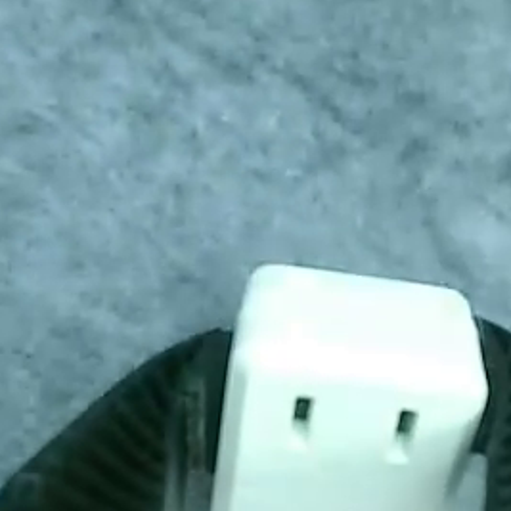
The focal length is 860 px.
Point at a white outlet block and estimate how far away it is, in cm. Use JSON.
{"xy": [358, 383], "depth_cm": 10.5}
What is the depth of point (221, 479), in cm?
11.2
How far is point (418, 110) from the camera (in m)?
0.131
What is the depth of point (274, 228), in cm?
13.4
